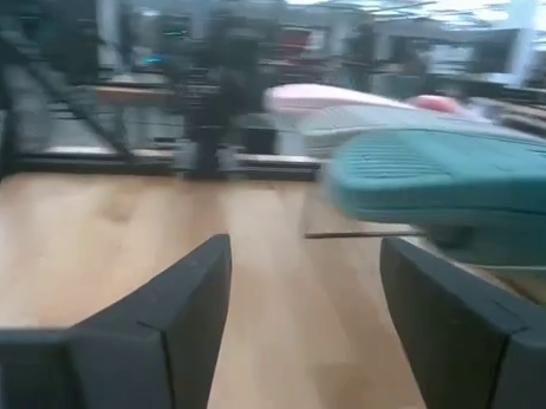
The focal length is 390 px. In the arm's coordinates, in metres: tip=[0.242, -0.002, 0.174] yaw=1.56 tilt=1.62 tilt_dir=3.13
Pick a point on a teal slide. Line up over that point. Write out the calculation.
Teal slide: at (491, 190)
Spot straight below the gripper: below the picture
Gap right in the picture ~ 0.085 m
Gap up in the picture ~ 0.059 m
Picture right, in the arm's axes = (cos(yaw), sin(yaw)) = (cos(1.56), sin(1.56)) = (0.011, 1.000)
Picture up, in the arm's axes = (-sin(yaw), cos(yaw)) = (-1.000, 0.011)
Move = gap right * picture right + gap up * picture up = 0.085 * (0.011, 1.000) + 0.059 * (-1.000, 0.011) = (-0.058, 0.086) m
Goal = tip + move = (0.242, -0.002) + (-0.058, 0.086) = (0.184, 0.084) m
Length of the move = sqrt((-0.058)**2 + 0.086**2) = 0.104 m
Lined up to begin with (within 0.02 m)? 0.104 >= 0.02, so no
